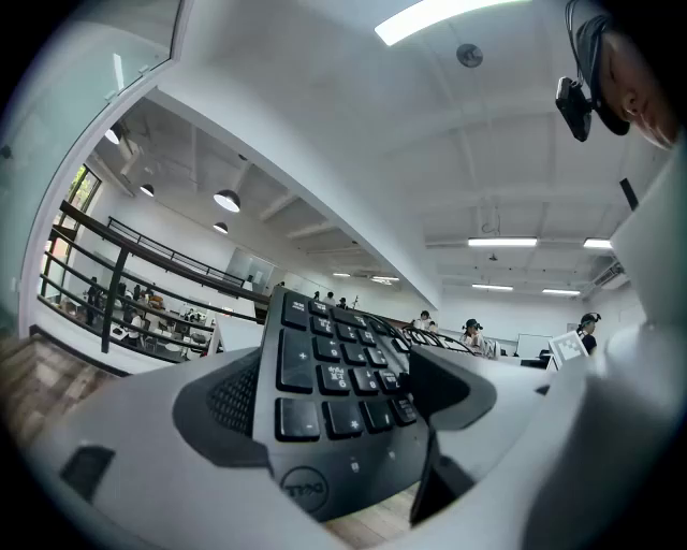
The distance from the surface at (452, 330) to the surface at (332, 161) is 675 centimeters.
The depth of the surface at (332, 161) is 180 centimeters.
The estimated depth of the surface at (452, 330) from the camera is 538 centimeters.
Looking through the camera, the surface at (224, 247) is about 564 centimeters away.
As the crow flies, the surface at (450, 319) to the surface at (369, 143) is 645 centimeters.
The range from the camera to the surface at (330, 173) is 178 centimeters.
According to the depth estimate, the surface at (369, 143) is 228 centimeters from the camera.
